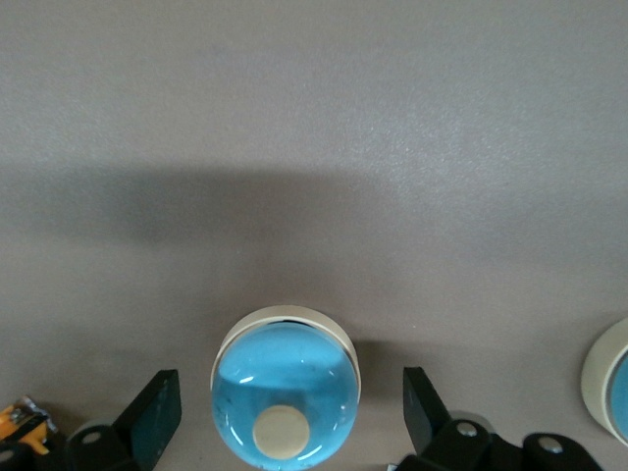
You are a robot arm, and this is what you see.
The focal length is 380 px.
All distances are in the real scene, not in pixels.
What's the spatial distance between the point at <374, 105> and the point at <217, 341>? 12.2 cm
How far away from the viewer does the point at <374, 105> sit? 15.3 cm
Judging from the image, how far is the point at <200, 286> from the point at <218, 423>? 5.6 cm
depth from camera for the point at <218, 423> 14.3 cm
